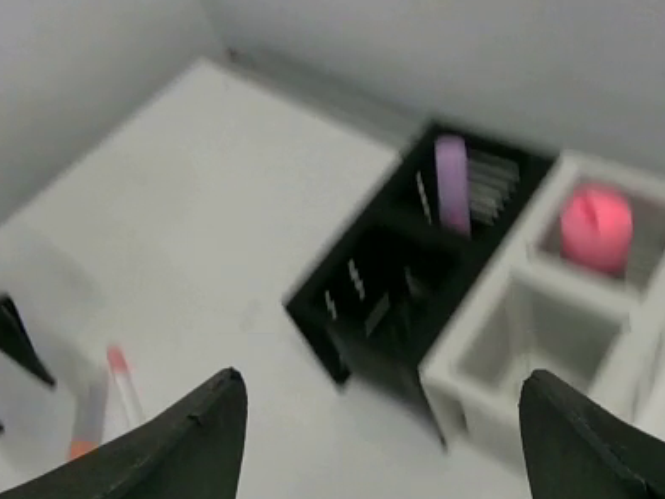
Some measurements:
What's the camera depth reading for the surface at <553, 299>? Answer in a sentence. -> Its depth is about 15.6 inches.
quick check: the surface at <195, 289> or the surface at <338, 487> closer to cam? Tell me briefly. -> the surface at <338, 487>
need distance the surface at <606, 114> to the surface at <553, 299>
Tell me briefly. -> Roughly 9.0 inches.
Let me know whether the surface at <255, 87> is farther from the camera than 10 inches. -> Yes.
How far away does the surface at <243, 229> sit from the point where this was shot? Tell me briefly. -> Around 26.7 inches.
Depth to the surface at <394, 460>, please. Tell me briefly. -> Roughly 19.2 inches.
